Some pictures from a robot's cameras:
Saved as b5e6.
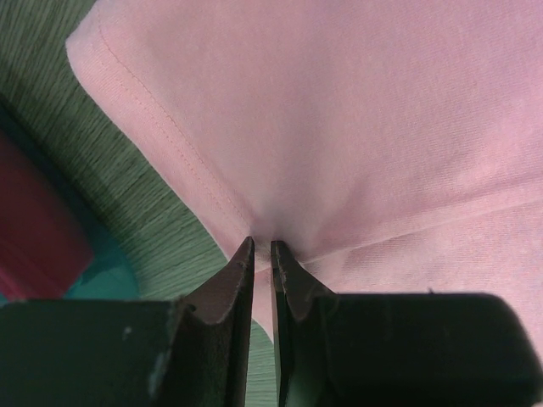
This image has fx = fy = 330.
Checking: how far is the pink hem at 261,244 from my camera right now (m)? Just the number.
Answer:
0.159
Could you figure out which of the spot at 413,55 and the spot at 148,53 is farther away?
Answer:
spot at 148,53
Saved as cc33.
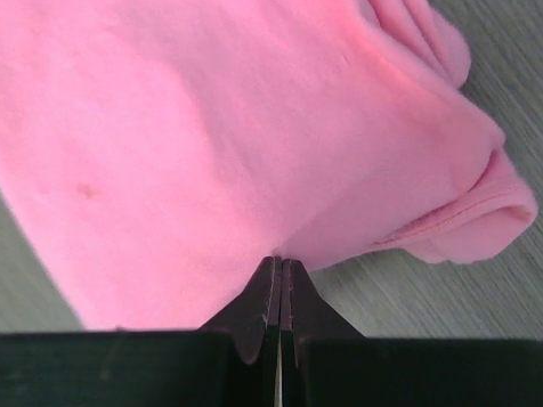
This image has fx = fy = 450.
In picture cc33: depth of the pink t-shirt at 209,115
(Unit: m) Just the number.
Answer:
0.175
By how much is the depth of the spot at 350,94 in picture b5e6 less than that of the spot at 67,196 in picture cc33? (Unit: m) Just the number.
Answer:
0.078
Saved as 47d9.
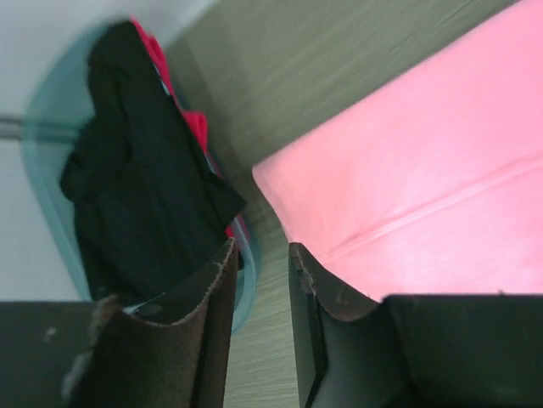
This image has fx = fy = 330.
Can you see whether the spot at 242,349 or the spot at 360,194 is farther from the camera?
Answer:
spot at 242,349
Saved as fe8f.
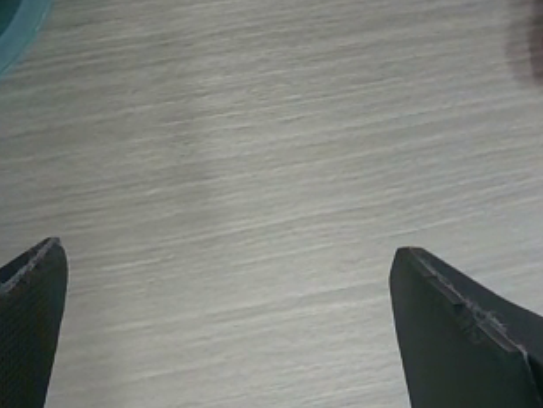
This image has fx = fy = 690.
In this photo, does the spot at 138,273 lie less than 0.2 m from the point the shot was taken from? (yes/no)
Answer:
no
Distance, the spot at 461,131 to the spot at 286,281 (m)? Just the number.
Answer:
0.138
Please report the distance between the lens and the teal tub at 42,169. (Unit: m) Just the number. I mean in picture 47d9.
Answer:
0.438
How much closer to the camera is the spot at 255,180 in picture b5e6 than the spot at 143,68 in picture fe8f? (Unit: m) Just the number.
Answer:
0.252
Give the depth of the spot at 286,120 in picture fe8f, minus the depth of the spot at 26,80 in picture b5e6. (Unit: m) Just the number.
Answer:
0.230
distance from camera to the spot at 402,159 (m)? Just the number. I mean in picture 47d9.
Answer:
0.307
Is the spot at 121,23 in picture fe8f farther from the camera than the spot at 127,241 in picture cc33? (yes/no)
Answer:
yes
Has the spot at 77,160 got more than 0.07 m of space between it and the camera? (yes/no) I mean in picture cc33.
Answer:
yes
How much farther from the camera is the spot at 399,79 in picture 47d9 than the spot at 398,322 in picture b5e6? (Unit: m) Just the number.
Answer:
0.268
